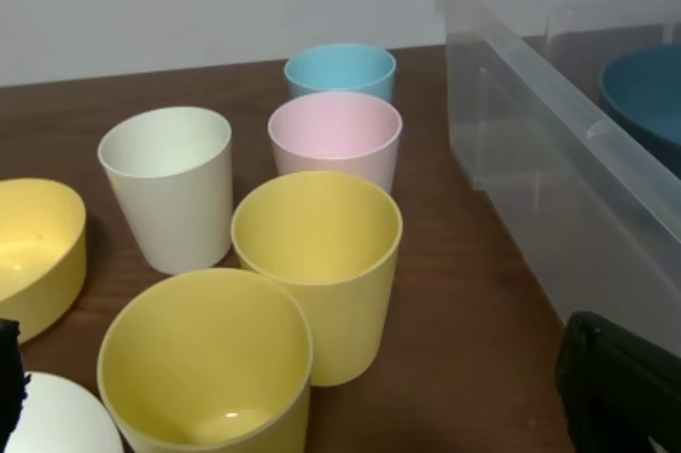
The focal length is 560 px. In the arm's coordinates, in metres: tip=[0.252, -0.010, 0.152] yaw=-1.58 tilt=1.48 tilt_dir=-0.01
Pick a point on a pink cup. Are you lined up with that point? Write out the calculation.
Pink cup: pixel (334, 128)
Spot straight below the gripper: below the picture
Gap right in the picture: about 0.030 m
Gap up in the picture: about 0.247 m
Picture right, in the arm's axes = (cos(yaw), sin(yaw)) = (cos(-1.58), sin(-1.58)) = (-0.009, -1.000)
Picture up, in the arm's axes = (-sin(yaw), cos(yaw)) = (1.000, -0.009)
Move = gap right * picture right + gap up * picture up = 0.030 * (-0.009, -1.000) + 0.247 * (1.000, -0.009) = (0.247, -0.032) m
New position = tip + move = (0.252, -0.010) + (0.247, -0.032) = (0.499, -0.042) m
Length of the move = sqrt(0.247^2 + (-0.032)^2) = 0.249 m
Lined up (within 0.02 m)? 0.249 >= 0.02, so no
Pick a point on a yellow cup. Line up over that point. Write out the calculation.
Yellow cup: pixel (318, 220)
Spot straight below the gripper: below the picture
Gap right in the picture: about 0.014 m
Gap up in the picture: about 0.167 m
Picture right, in the arm's axes = (cos(yaw), sin(yaw)) = (cos(-1.58), sin(-1.58)) = (-0.009, -1.000)
Picture up, in the arm's axes = (-sin(yaw), cos(yaw)) = (1.000, -0.009)
Move = gap right * picture right + gap up * picture up = 0.014 * (-0.009, -1.000) + 0.167 * (1.000, -0.009) = (0.167, -0.016) m
New position = tip + move = (0.252, -0.010) + (0.167, -0.016) = (0.419, -0.026) m
Length of the move = sqrt(0.167^2 + (-0.016)^2) = 0.168 m
Already lined up (within 0.02 m)? 0.168 >= 0.02, so no
